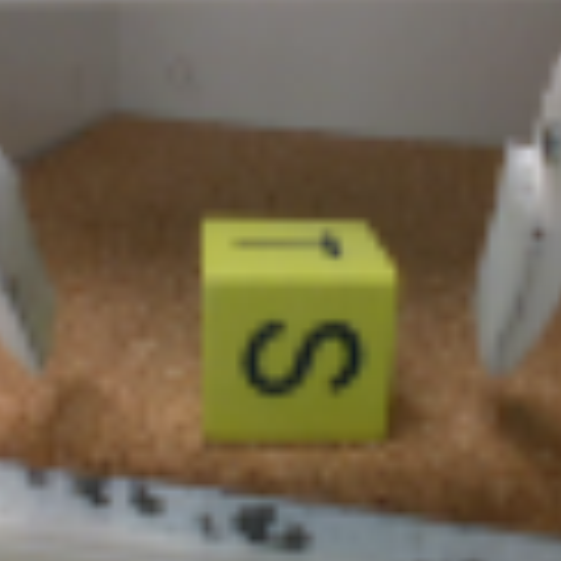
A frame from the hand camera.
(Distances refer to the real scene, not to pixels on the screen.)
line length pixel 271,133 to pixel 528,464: 29 cm.
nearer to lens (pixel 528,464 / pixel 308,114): Pixel 528,464.
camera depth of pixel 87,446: 18 cm.
